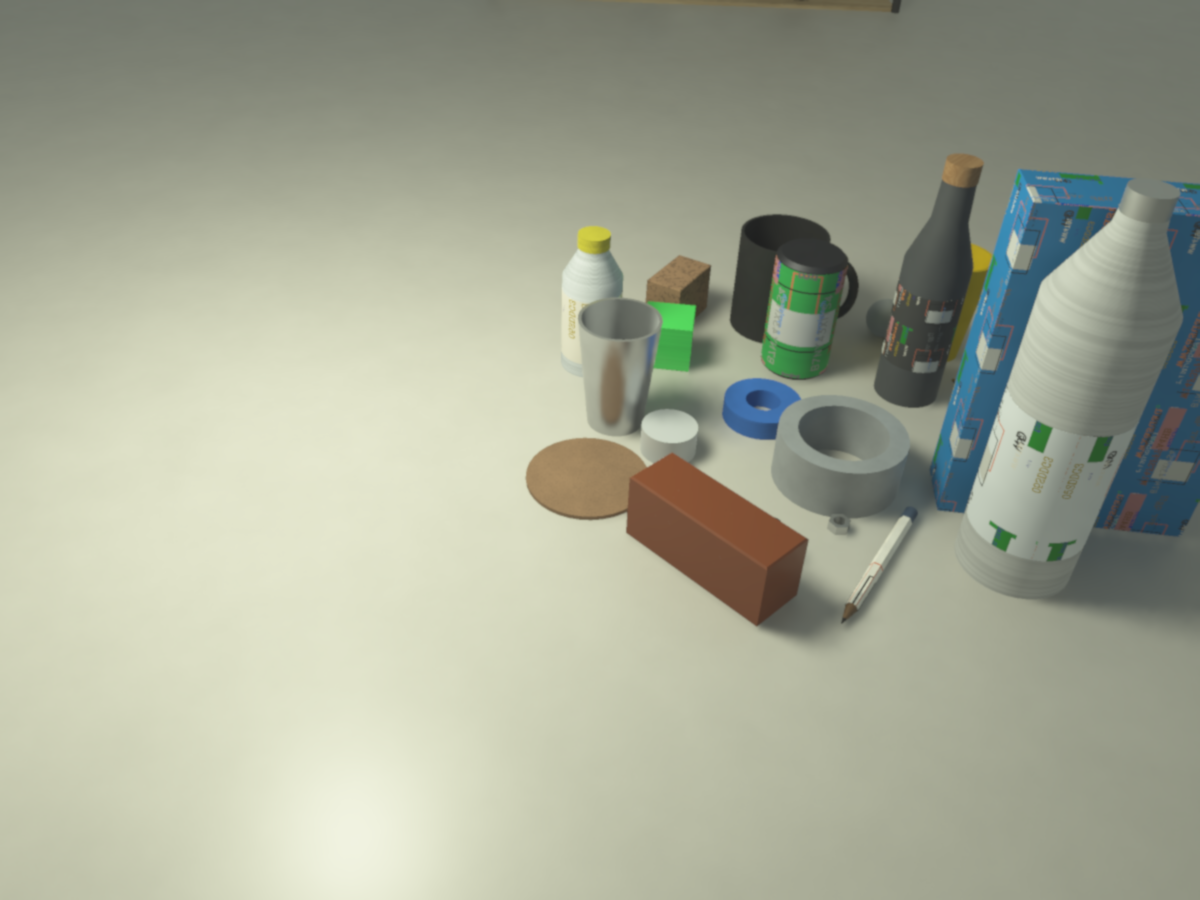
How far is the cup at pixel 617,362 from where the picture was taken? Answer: 0.874 m
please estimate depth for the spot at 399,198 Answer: 1.303 m
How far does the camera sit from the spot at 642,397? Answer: 0.915 m
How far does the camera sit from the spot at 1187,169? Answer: 1.466 m
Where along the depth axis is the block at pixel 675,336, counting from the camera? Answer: 0.996 m
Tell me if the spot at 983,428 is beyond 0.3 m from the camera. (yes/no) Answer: yes
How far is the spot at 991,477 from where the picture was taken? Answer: 0.762 m
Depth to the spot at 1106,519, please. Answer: 0.851 m
